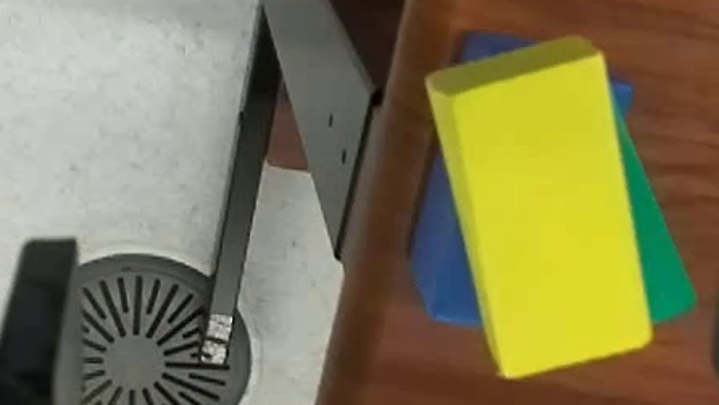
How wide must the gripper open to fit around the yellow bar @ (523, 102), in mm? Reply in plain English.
Side to side, the width of the yellow bar @ (523, 102) is about 30 mm.
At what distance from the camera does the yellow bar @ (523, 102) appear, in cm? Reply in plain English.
Relative to the camera, the yellow bar @ (523, 102) sits at a depth of 20.8 cm.
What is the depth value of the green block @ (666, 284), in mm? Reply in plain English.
The green block @ (666, 284) appears at a camera distance of 231 mm.
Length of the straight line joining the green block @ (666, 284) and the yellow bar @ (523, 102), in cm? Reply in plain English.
The green block @ (666, 284) and the yellow bar @ (523, 102) are 5.4 cm apart.
